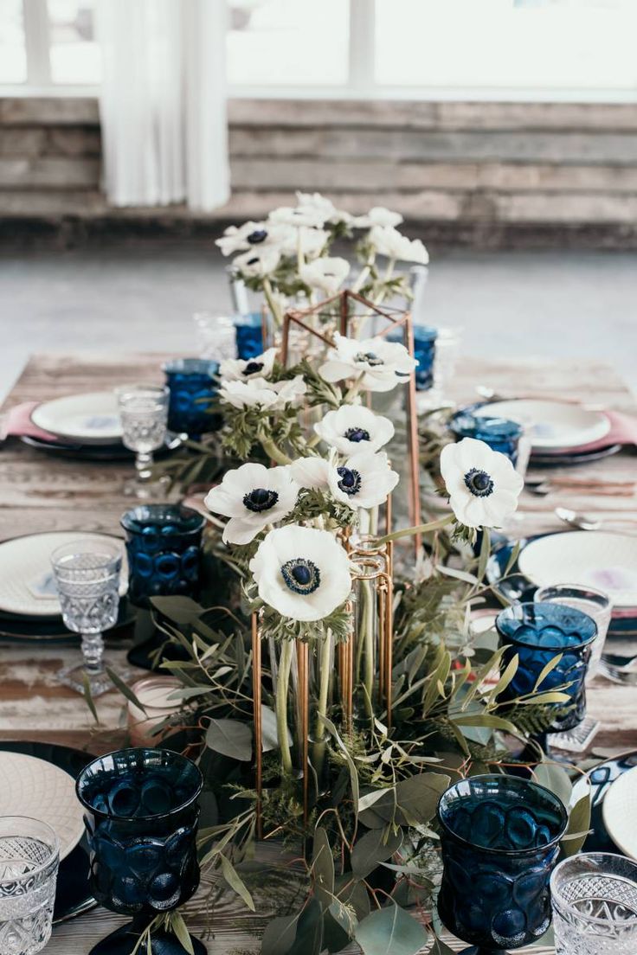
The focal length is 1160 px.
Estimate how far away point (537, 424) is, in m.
1.940
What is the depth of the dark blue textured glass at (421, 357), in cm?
197.4
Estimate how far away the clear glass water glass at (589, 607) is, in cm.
105.9
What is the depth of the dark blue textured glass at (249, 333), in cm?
199.9
